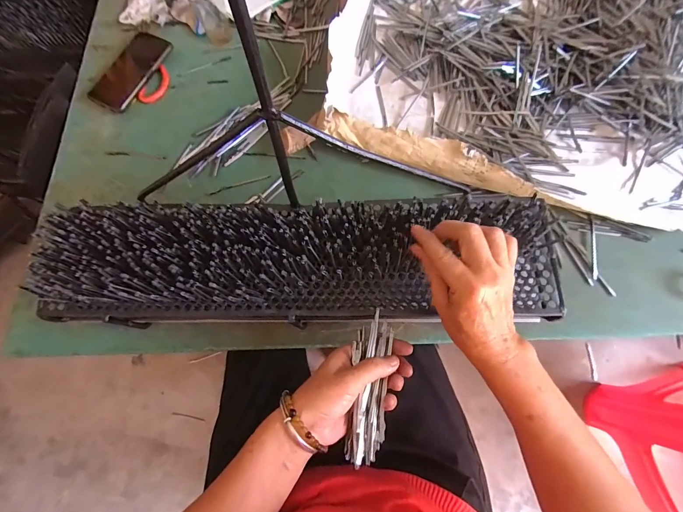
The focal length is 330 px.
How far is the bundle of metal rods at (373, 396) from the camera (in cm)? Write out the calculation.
Edge pixels: (376, 308), (363, 465)
Real size ≈ 15.9 cm
Apparent size = √((376 − 363)² + (465 − 308)²) = 158 px
Distance = focal length × real size / apparent size = 330 × 15.9 / 158 = 33.2 cm
